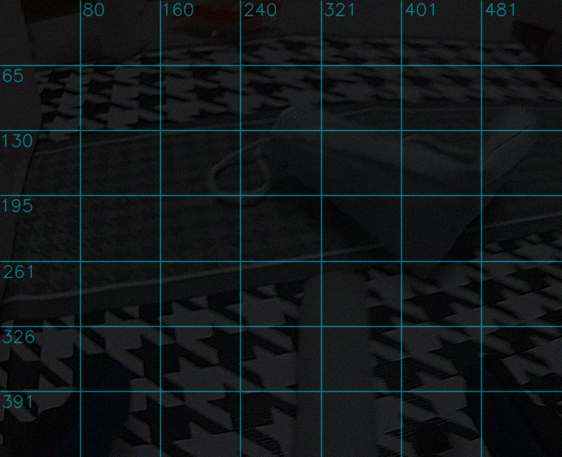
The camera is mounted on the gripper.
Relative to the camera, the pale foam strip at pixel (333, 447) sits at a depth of 0.113 metres.
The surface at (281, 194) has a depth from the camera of 0.204 metres.
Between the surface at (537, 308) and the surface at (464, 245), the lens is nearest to the surface at (537, 308).
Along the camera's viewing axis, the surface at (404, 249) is 0.170 metres out.
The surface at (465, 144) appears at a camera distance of 0.242 metres.
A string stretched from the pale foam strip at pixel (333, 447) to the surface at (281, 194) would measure 0.118 metres.
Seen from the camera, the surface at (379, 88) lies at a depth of 0.288 metres.
